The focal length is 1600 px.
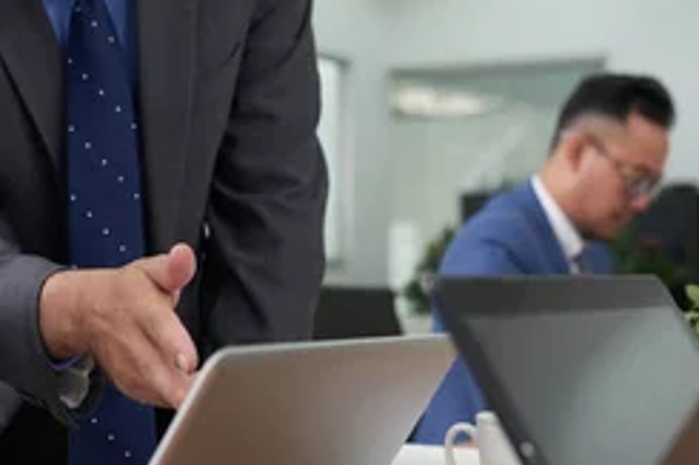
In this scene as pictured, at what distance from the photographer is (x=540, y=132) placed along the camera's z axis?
7031 millimetres

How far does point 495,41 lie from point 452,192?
0.70m

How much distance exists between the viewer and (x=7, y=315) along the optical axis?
4.18ft

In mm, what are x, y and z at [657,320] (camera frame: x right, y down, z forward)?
(163, 46, 883)

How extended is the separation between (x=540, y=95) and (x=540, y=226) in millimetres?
3780

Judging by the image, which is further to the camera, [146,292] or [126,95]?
[126,95]

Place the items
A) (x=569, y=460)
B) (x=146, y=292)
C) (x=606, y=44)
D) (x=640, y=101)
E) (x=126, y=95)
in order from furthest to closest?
(x=606, y=44) → (x=640, y=101) → (x=126, y=95) → (x=146, y=292) → (x=569, y=460)

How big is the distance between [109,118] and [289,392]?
0.77 meters

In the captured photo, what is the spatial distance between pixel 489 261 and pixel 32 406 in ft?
5.86

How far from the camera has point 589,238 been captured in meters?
3.72

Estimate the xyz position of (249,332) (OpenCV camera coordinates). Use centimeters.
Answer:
(-10, 10, 159)

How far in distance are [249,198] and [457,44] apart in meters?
5.59

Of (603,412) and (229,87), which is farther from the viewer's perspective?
(229,87)

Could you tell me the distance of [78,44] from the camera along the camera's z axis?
1553 millimetres

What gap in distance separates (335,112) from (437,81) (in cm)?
57

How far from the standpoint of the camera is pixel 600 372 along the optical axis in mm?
737

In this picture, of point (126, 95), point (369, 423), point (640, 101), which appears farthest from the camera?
point (640, 101)

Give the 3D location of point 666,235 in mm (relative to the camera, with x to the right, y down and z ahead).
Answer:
(1190, 6, 6237)

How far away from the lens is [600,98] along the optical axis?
356 centimetres

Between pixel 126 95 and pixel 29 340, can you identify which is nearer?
pixel 29 340

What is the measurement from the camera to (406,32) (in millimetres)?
7225

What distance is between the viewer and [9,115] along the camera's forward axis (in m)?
1.54

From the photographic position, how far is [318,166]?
1700mm
